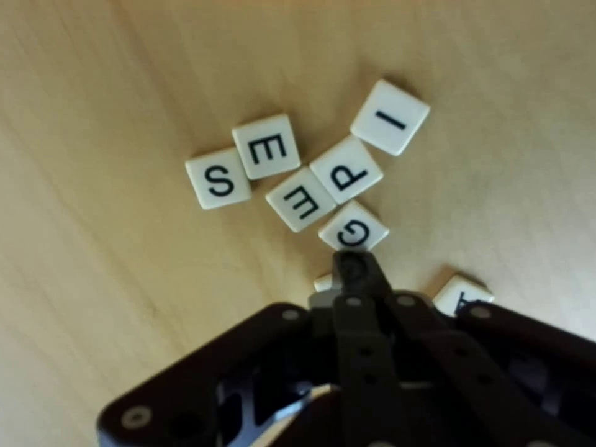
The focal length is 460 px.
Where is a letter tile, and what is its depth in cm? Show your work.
Location: (316, 189)
Edge pixels: (284, 180), (316, 221)
Size in pixels = √((316 − 284)² + (221 − 180)²) = 52 px
Real size ≈ 1.9 cm
Distance = focal length × real size / size in pixels = 460 × 1.9 / 52 = 16.8 cm
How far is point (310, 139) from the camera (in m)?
0.152
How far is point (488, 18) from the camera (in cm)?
13.4
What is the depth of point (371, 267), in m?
0.153
